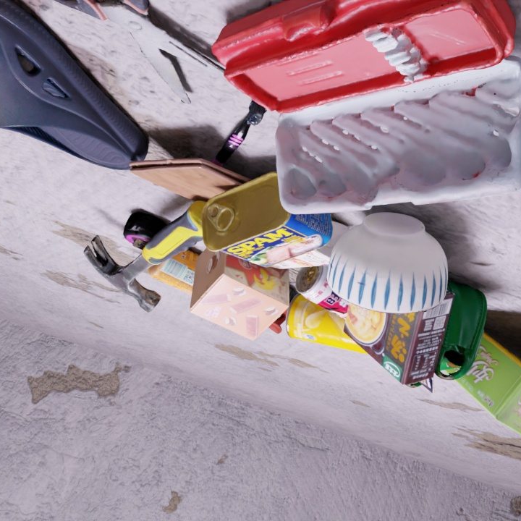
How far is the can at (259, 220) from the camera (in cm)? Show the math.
Edge pixels: (201, 221), (332, 221)
True span ≈ 12.8 cm
Span in pixels = 332 − 201 = 131 px
Focal length ≈ 660 px
Distance from the camera = focal length × true span / span in pixels = 660 × 12.8 / 131 = 64.5 cm
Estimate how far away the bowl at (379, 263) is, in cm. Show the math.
Edge pixels: (328, 265), (447, 265)
True span ≈ 11.4 cm
Span in pixels = 447 − 328 = 119 px
Distance from the camera = focal length × true span / span in pixels = 660 × 11.4 / 119 = 63.2 cm
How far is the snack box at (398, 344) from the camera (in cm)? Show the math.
Edge pixels: (344, 327), (446, 327)
True span ≈ 11.0 cm
Span in pixels = 446 − 344 = 102 px
Distance from the camera = focal length × true span / span in pixels = 660 × 11.0 / 102 = 71.2 cm
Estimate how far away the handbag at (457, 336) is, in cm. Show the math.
Edge pixels: (469, 285), (455, 379)
True span ≈ 11.1 cm
Span in pixels = √((469 − 455)² + (379 − 285)²) = 95 px
Distance from the camera = focal length × true span / span in pixels = 660 × 11.1 / 95 = 77.1 cm
